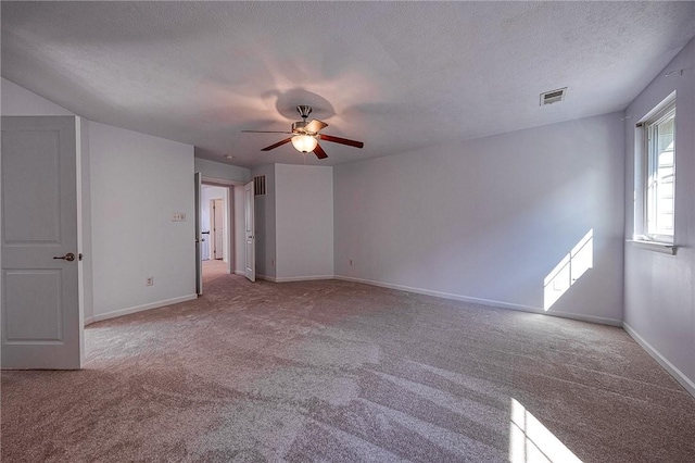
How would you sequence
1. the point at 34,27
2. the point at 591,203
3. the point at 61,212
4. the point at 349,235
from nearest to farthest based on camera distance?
the point at 34,27 < the point at 61,212 < the point at 591,203 < the point at 349,235

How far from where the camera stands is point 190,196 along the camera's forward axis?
461 cm

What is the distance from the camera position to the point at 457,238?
4.51 metres

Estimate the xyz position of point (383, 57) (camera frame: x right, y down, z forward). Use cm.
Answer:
(27, -131, 214)

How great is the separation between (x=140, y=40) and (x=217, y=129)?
72.5 inches

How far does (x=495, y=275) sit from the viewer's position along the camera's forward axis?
13.7ft

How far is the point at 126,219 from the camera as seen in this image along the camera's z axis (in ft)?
12.7

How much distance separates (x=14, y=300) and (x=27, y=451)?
4.73ft

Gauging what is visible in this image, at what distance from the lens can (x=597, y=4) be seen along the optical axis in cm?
167

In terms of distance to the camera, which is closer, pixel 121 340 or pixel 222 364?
pixel 222 364

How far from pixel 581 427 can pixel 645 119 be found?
2996 millimetres

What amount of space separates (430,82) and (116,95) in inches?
118

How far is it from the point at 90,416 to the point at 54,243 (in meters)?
1.42

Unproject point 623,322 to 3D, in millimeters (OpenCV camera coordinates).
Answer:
(3188, 1046, 3281)

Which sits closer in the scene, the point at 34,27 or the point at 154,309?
the point at 34,27

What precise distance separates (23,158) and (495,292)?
5338 mm

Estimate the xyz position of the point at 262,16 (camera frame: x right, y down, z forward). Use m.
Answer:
(-0.52, -1.31, 1.73)

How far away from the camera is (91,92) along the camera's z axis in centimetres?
273

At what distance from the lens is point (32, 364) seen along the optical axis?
2.33 meters

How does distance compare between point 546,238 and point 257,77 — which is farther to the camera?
point 546,238

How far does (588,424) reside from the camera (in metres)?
1.71

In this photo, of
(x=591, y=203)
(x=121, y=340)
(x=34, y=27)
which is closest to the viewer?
(x=34, y=27)

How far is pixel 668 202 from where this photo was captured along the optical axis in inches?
103
